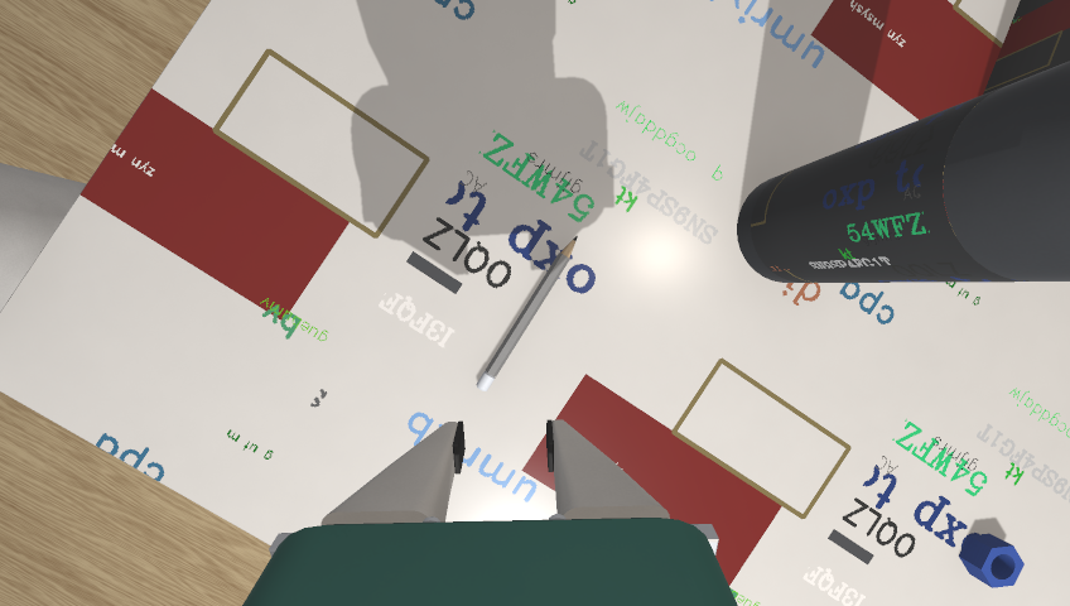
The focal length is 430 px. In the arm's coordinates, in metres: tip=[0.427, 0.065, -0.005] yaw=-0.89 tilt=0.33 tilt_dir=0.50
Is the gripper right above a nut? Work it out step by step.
Nut: at (982, 557)
Where the gripper would land: (504, 386)
Error right in the picture ≈ 0.296 m
Error up in the picture ≈ -0.114 m
Picture right, in the arm's axes = (cos(yaw), sin(yaw)) = (cos(-0.89), sin(-0.89)) = (0.629, -0.777)
Picture up, in the arm's axes = (-sin(yaw), cos(yaw)) = (0.777, 0.629)
Move = error right × picture right + error up × picture up = 0.296 × (0.629, -0.777) + (-0.114) × (0.777, 0.629) = (0.098, -0.302) m
New position = tip + move = (0.427, 0.065) + (0.098, -0.302) = (0.525, -0.237) m
Distance to move = √(0.098² + (-0.302)²) = 0.318 m
Lined up (within 0.02 m)? 0.318 ≥ 0.02, so no
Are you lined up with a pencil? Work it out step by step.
Pencil: at (525, 317)
Where the gripper would land: (504, 386)
Error right in the picture ≈ 0.013 m
Error up in the picture ≈ 0.041 m
Picture right, in the arm's axes = (cos(yaw), sin(yaw)) = (cos(-0.89), sin(-0.89)) = (0.629, -0.777)
Picture up, in the arm's axes = (-sin(yaw), cos(yaw)) = (0.777, 0.629)
Move = error right × picture right + error up × picture up = 0.013 × (0.629, -0.777) + 0.041 × (0.777, 0.629) = (0.040, 0.016) m
New position = tip + move = (0.427, 0.065) + (0.040, 0.016) = (0.467, 0.081) m
Distance to move = √(0.040² + 0.016²) = 0.043 m
Lined up (within 0.02 m)? 0.043 ≥ 0.02, so no
